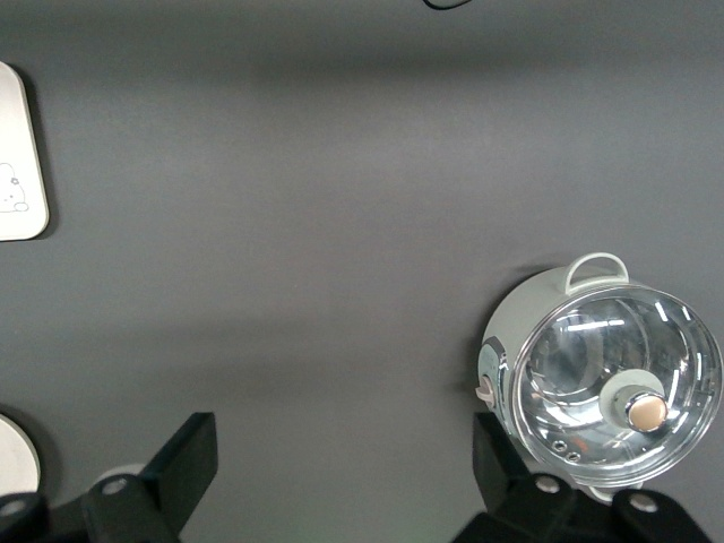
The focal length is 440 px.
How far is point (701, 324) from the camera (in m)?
0.51
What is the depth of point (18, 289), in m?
0.59
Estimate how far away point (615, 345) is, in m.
0.58
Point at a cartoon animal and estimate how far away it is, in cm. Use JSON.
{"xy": [11, 191], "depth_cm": 56.6}
